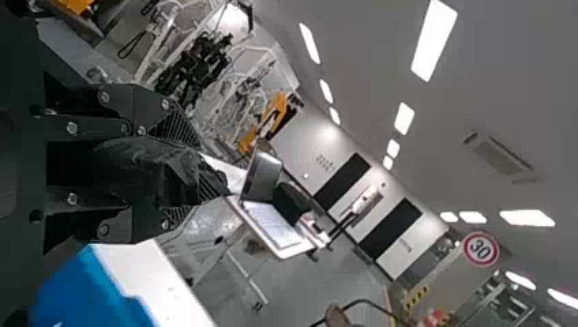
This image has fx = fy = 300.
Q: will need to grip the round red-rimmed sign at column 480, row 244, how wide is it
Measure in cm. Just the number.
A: 47.4
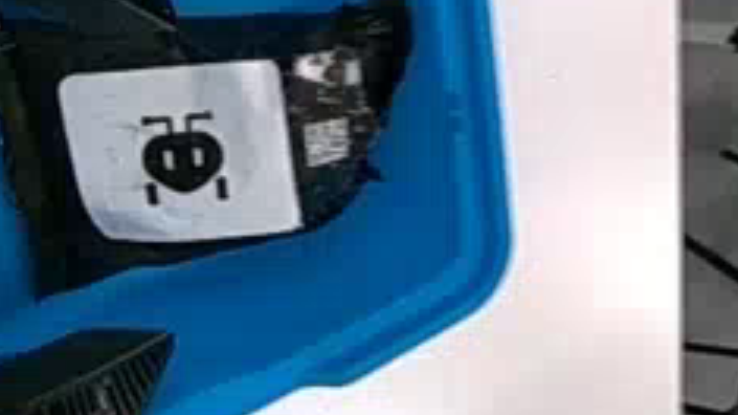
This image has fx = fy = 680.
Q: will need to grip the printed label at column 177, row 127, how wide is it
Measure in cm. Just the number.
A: 6.5
